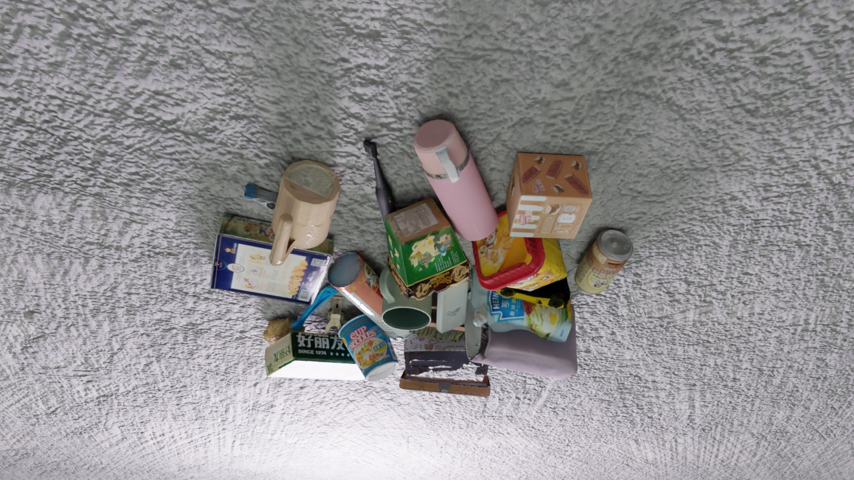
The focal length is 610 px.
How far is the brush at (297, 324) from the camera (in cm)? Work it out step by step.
Edges: (264, 338), (337, 292)
Real size parallel to the image plane: about 17.0 cm
Size in pixels = sqrt((337 - 264)^2 + (338 - 292)^2) = 86 px
Depth = focal length * real size / size in pixels = 610 * 17.0 / 86 = 120.6 cm
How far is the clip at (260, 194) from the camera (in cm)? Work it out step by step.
Edges: (244, 189), (276, 201)
Real size parallel to the image plane: about 5.0 cm
Size in pixels = sqrt((276 - 244)^2 + (201 - 189)^2) = 34 px
Depth = focal length * real size / size in pixels = 610 * 5.0 / 34 = 89.7 cm
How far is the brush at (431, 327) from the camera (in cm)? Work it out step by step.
Edges: (431, 313), (464, 335)
Real size parallel to the image plane: about 7.3 cm
Size in pixels = sqrt((464 - 431)^2 + (335 - 313)^2) = 40 px
Depth = focal length * real size / size in pixels = 610 * 7.3 / 40 = 111.3 cm
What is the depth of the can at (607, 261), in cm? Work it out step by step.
Edges: (623, 232), (581, 290)
Real size parallel to the image plane: about 11.5 cm
Size in pixels = sqrt((623 - 581)^2 + (290 - 232)^2) = 72 px
Depth = focal length * real size / size in pixels = 610 * 11.5 / 72 = 97.4 cm
